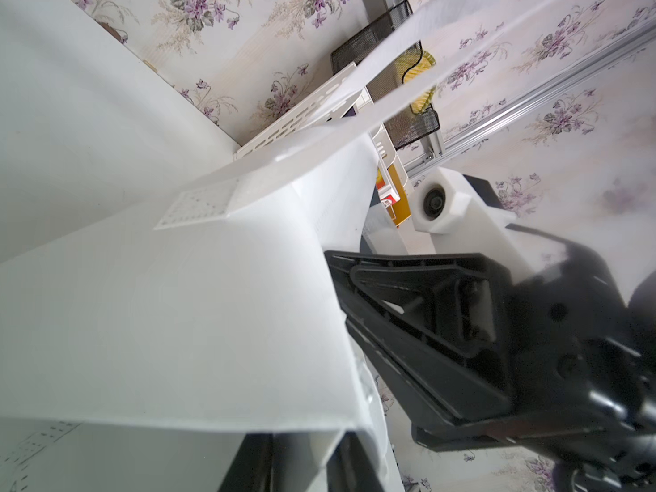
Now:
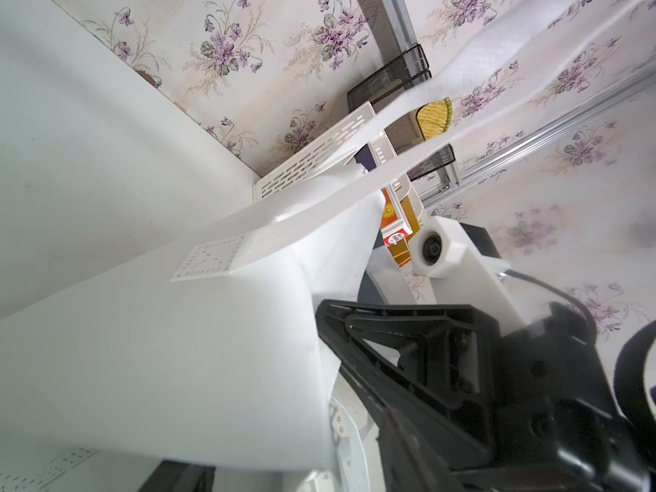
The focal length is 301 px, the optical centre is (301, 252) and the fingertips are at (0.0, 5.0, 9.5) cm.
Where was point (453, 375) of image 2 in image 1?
[465, 326]
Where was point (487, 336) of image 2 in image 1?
[500, 284]
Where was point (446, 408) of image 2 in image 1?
[462, 357]
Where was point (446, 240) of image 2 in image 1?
[450, 191]
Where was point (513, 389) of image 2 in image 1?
[530, 335]
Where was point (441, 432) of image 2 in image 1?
[456, 382]
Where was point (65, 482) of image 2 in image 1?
[45, 459]
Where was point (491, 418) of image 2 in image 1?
[509, 366]
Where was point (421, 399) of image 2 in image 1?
[435, 349]
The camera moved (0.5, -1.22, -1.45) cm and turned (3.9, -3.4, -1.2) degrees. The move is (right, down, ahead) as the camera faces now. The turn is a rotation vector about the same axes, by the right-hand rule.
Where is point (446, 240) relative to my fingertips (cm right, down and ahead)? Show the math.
Same point in image 1: (450, 191)
Lens distortion: small, but non-square pixels can throw off triangulation
Depth by eye: about 18.6 cm
Right of the camera: about 8.9 cm
Down from the camera: about -0.6 cm
From the fingertips = (right, down, depth) - fingertips = (8.9, -0.6, 18.6) - (0.0, 5.0, 9.5) = (8.9, -5.6, 9.1) cm
Between the fingers? no
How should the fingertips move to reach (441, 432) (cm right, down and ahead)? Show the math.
Same point in image 1: (456, 382)
Lens distortion: small
Corrected for the turn = (456, 382) rotated by (-3.9, 3.4, 1.2) degrees = (482, 416)
Disparity in x = 482 - 441 = 41 px
Pixels from centre = 482 - 301 = 181 px
Depth = (focal length * move right - pixels from centre * move ahead) / disparity = (301 * 0.5 - 181 * (-1.45)) / 41 = (150.5 - (-262.45)) / 41 = 412.95 / 41 = 10.1 cm
Right of the camera: about 4.6 cm
Down from the camera: about 5.7 cm
From the fingertips = (right, down, depth) - fingertips = (4.6, 5.7, 10.1) - (0.0, 5.0, 9.5) = (4.6, 0.7, 0.6) cm
Between the fingers? maybe
